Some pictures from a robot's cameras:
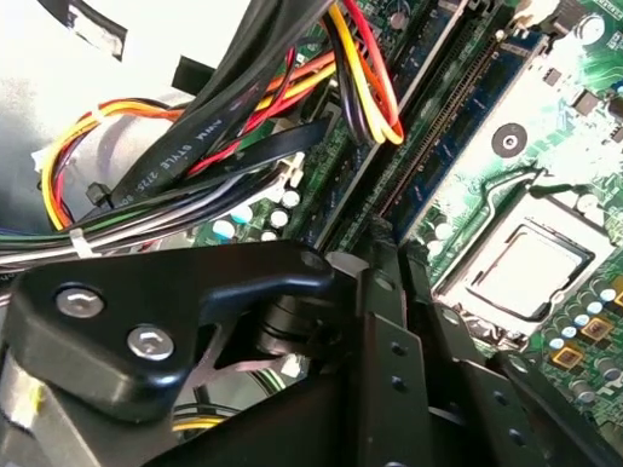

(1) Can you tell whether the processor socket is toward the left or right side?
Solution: Right.
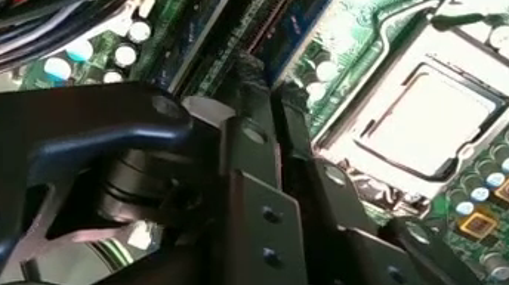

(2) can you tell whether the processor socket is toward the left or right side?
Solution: Right.
